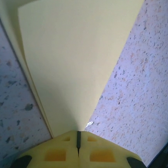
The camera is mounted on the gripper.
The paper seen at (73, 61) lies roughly 0.049 metres from the fingertips.
